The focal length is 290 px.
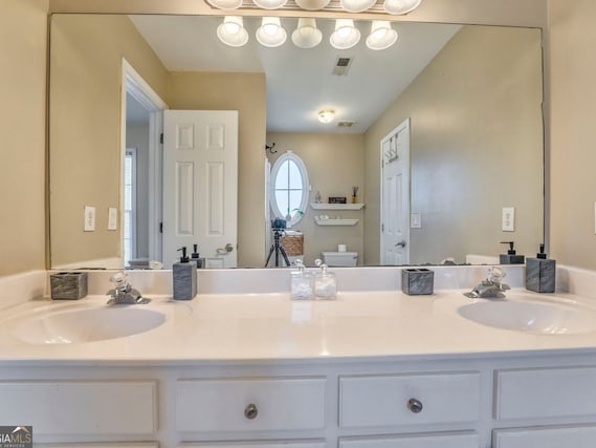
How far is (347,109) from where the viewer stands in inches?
53.2

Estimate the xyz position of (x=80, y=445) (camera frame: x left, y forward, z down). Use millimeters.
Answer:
(470, 638, 477)

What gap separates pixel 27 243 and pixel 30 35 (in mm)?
747

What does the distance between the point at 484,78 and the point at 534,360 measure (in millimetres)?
1176

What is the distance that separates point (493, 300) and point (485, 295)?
0.10 feet

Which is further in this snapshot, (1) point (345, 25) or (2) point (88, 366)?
(1) point (345, 25)

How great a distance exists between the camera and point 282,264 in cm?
123

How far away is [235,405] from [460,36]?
1584 millimetres

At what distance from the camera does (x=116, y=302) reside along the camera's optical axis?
3.37 ft

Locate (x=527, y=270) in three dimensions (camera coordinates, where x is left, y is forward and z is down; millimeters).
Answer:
(-923, 1164, 185)

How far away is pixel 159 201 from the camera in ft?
4.11

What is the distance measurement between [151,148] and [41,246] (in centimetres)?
55

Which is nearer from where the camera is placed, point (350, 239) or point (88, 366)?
point (88, 366)

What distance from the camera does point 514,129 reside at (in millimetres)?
1250

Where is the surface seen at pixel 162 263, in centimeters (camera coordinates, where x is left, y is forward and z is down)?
(55, 121, 16)

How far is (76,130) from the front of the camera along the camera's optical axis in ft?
3.89

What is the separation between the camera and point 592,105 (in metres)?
1.04

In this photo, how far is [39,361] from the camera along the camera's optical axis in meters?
0.61

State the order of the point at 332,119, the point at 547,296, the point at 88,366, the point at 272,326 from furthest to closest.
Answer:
the point at 332,119 → the point at 547,296 → the point at 272,326 → the point at 88,366

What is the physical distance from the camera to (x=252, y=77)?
1.29 m

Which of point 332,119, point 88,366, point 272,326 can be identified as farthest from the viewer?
point 332,119

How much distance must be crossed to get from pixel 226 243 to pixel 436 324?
2.75ft

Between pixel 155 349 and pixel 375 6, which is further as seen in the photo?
pixel 375 6
